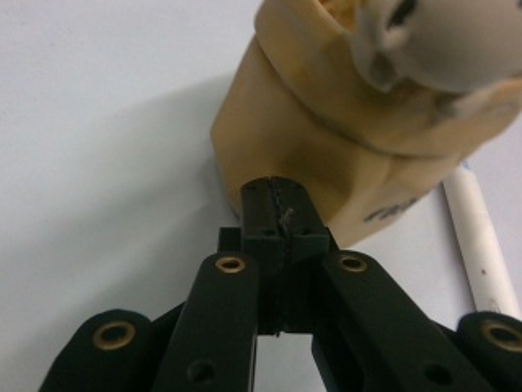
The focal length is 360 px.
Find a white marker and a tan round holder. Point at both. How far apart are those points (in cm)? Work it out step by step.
White marker: pixel (495, 298), depth ≈ 12.1 cm
Tan round holder: pixel (369, 144), depth ≈ 7.7 cm
Gap across the image ≈ 7.6 cm
Depth gap = 12.1 - 7.7 = 4.4 cm
Distance = √(gap across the image² + depth gap²) = √(7.6² + 4.4²) = 8.8 cm
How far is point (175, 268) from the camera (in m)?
0.117
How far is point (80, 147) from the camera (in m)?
0.135
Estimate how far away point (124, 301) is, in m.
0.110
